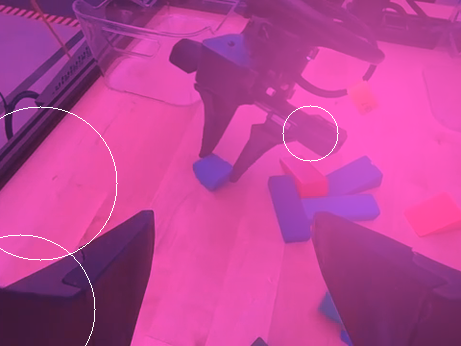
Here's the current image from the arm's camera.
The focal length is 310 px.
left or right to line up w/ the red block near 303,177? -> Right
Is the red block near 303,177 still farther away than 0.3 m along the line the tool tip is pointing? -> No
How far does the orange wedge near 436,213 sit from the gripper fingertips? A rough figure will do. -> 0.29 m
